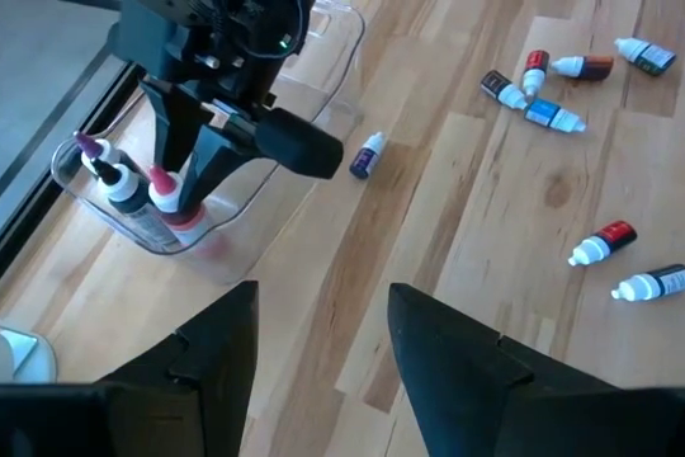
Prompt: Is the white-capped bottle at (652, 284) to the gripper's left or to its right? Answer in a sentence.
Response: Horizontally, the white-capped bottle at (652, 284) is offset from the gripper to the right.

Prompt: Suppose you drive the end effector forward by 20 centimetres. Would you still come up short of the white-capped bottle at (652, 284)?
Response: no

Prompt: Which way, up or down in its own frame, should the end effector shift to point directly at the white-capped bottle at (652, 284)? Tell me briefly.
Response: It's down in the gripper's frame.

